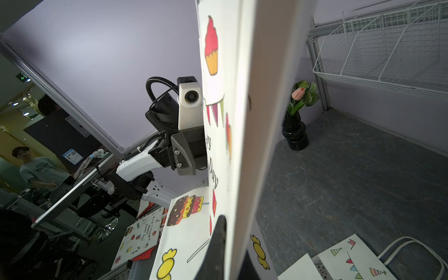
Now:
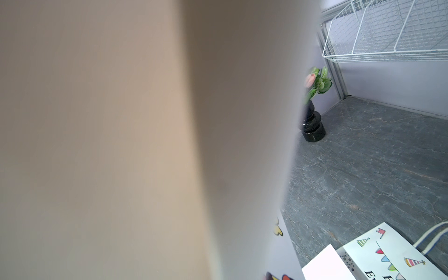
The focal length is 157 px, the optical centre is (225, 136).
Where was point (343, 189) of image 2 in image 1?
[321, 199]
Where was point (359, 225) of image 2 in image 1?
[333, 235]
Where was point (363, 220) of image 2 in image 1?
[337, 231]
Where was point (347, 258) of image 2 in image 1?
[321, 266]
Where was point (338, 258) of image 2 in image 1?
[313, 265]
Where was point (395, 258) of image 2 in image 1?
[362, 268]
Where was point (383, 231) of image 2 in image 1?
[354, 242]
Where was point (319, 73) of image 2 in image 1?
[308, 87]
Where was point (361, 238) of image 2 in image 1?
[334, 247]
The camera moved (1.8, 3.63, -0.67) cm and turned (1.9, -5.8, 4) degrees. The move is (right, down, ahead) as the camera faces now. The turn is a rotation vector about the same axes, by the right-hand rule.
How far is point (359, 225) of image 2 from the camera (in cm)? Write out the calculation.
Same point in image 1: (333, 235)
Lens distortion: small, but non-square pixels can throw off triangulation
Depth ≈ 41.5 cm
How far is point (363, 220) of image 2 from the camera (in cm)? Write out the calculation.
Same point in image 1: (337, 231)
Lens distortion: small, but non-square pixels can throw off triangulation
Depth ≈ 41.7 cm
